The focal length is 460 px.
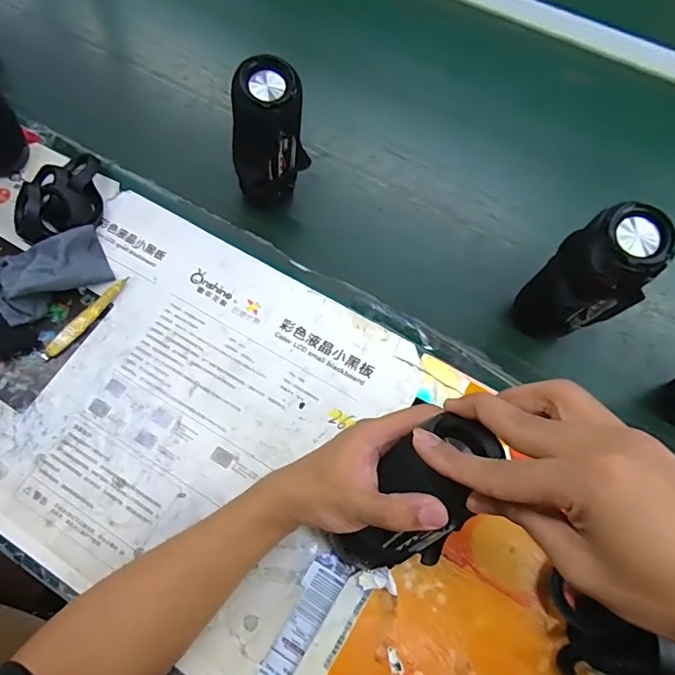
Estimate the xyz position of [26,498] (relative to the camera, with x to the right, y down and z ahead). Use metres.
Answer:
(-0.292, 0.151, 0.385)

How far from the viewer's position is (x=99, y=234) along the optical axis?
0.510 m

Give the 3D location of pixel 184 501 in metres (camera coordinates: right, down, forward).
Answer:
(-0.143, 0.153, 0.399)

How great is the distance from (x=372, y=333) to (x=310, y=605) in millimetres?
266

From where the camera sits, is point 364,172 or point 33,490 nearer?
point 33,490

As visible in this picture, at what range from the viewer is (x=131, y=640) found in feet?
0.960

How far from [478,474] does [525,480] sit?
2.5cm

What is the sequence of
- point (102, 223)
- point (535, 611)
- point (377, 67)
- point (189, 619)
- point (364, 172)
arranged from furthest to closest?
point (377, 67), point (364, 172), point (102, 223), point (535, 611), point (189, 619)

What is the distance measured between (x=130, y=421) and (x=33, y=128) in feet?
1.394

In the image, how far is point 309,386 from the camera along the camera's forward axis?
1.513 ft

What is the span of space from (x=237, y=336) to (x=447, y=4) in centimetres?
61.7

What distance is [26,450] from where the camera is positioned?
404 millimetres

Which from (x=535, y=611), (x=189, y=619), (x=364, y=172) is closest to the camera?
(x=189, y=619)

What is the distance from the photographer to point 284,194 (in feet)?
1.806

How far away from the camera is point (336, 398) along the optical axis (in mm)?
457

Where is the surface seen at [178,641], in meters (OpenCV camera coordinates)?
(-0.123, 0.236, 0.318)

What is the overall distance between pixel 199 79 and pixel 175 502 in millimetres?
578

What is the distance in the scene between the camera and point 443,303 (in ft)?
1.945

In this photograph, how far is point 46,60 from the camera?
0.748 m

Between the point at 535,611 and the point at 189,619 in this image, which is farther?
the point at 535,611

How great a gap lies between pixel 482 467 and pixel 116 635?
27.7 cm

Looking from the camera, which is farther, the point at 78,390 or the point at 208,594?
the point at 78,390

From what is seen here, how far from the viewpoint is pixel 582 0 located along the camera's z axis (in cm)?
125.6
